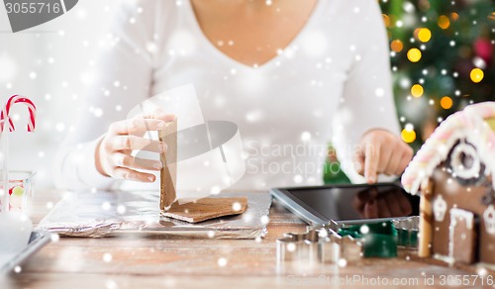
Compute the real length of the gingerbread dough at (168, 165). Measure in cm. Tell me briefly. About 11.9 cm, I think.
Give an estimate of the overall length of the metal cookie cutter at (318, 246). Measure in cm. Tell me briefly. Probably 9.7 cm.
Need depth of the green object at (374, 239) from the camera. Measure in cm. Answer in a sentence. I'd estimate 102.5 cm.
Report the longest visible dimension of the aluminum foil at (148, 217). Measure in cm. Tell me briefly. around 29.2 cm
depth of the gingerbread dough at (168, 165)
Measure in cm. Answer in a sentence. That's 118.2 cm.
